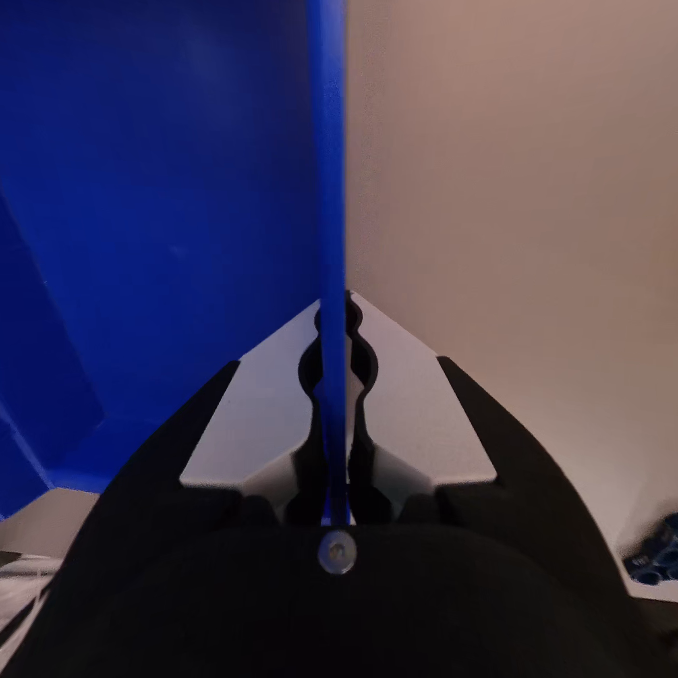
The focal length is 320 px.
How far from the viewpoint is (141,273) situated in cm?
18.2

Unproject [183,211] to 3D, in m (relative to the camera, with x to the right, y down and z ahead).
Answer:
(-0.078, -0.064, 0.160)

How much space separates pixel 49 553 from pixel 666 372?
62.1 centimetres

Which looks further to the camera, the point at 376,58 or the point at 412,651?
the point at 376,58

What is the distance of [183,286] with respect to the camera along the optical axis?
0.182 m

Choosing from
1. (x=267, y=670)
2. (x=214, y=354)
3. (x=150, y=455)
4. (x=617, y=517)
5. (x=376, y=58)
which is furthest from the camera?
(x=617, y=517)

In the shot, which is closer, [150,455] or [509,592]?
[509,592]

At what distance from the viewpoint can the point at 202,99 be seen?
5.24 inches

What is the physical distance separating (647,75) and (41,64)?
0.794ft

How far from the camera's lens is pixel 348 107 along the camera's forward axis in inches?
5.15

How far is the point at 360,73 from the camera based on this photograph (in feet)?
0.409

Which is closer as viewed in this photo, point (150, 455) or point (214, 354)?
point (150, 455)

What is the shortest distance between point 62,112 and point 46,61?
0.018 m

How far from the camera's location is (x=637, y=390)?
0.176 metres

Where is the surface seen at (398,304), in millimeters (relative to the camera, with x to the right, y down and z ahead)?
(32, -19, 173)

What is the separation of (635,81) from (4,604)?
768 mm

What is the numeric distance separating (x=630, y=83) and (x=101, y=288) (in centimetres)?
26.6

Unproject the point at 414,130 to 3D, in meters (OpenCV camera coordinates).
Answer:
(0.031, -0.088, 0.132)

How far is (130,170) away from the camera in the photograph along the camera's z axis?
0.503ft

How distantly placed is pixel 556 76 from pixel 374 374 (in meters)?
0.131

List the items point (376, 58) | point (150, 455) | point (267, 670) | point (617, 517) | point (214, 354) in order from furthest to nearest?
point (617, 517)
point (214, 354)
point (376, 58)
point (150, 455)
point (267, 670)

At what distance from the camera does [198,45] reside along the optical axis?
0.406 feet

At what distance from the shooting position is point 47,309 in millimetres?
200
